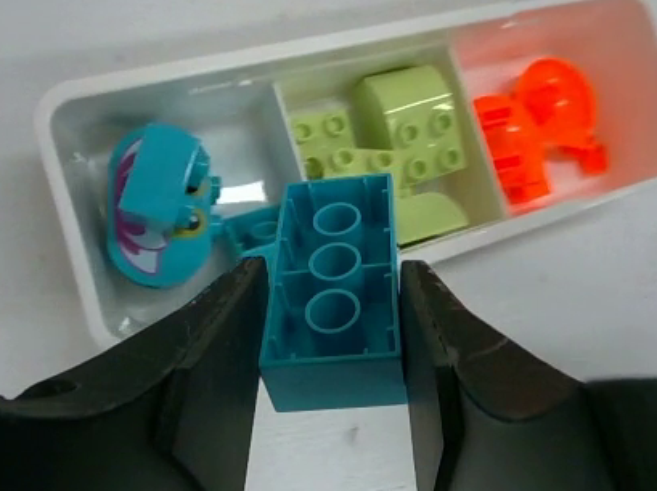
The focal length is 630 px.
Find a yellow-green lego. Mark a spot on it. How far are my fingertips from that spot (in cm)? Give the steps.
Where the fingertips would meet: pixel (343, 273), depth ~ 14.9 cm
Yellow-green lego: pixel (402, 106), depth ~ 27.1 cm
Ahead = object depth - fingertip depth = 27.1 - 14.9 = 12.2 cm
Right of the fingertips ~ 2.1 cm
Down from the fingertips ~ -5.8 cm
Distance = sqrt(ahead**2 + right**2 + down**2) = sqrt(12.2**2 + 2.1**2 + (-5.8)**2) = 13.7 cm
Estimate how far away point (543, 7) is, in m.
0.288
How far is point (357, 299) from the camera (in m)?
0.142
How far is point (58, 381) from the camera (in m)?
0.078
